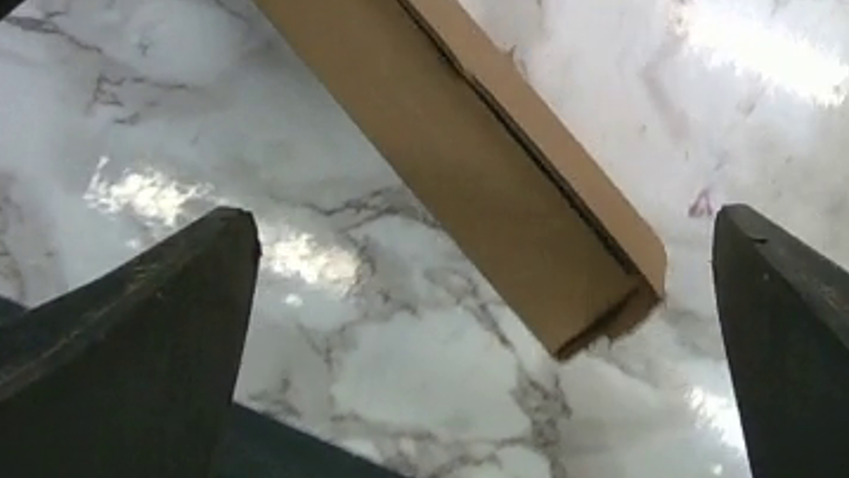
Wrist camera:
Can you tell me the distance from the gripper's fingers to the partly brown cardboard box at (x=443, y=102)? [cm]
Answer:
About 4.1 cm.
